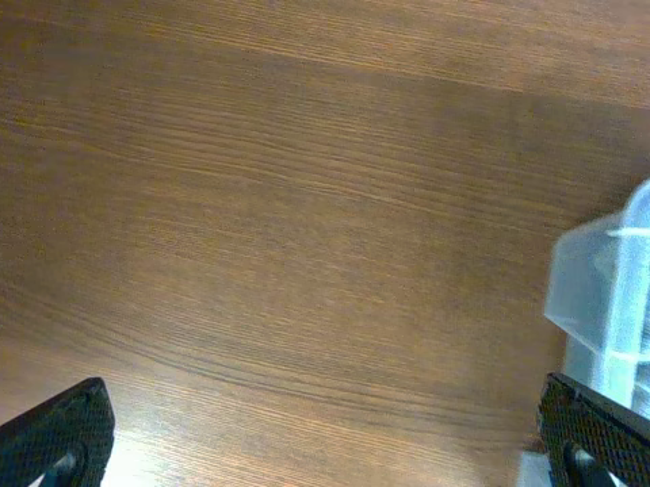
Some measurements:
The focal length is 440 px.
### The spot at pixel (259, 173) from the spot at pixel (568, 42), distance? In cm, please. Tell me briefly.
Close to 26 centimetres.

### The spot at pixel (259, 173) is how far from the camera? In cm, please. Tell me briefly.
Roughly 36 centimetres from the viewpoint.

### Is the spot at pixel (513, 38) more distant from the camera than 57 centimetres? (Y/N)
N

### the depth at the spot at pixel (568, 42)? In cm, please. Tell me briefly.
33 centimetres or so.

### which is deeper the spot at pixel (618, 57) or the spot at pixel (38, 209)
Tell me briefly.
The spot at pixel (38, 209) lies farther out.

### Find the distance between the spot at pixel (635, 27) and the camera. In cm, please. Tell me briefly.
Close to 33 centimetres.

